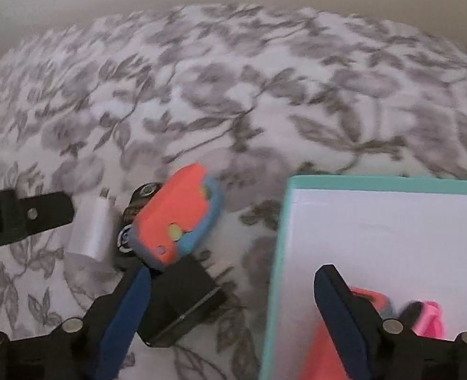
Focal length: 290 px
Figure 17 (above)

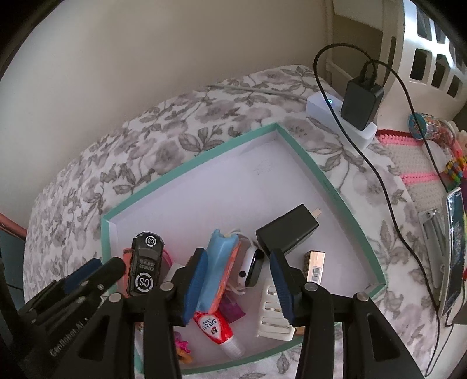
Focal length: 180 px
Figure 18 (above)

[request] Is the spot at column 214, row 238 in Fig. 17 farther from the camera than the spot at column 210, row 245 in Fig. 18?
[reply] Yes.
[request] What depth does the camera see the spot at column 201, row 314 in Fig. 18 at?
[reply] 0.148 meters.
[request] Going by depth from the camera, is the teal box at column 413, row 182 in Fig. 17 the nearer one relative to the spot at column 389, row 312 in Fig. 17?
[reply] No.
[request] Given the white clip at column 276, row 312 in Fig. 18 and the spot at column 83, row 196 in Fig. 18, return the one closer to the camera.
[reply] The white clip at column 276, row 312 in Fig. 18.
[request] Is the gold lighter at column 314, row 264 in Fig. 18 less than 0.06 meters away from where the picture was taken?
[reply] No.
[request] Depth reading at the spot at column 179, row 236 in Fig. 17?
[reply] 0.169 meters.
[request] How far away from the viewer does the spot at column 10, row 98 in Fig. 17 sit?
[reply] 0.385 meters.
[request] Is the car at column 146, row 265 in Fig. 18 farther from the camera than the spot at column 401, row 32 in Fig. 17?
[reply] No.
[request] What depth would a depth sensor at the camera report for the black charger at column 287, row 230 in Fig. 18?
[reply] 0.145 meters.
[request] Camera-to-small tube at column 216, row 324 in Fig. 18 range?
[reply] 0.144 meters.
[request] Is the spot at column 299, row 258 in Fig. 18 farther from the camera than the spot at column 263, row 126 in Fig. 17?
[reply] No.
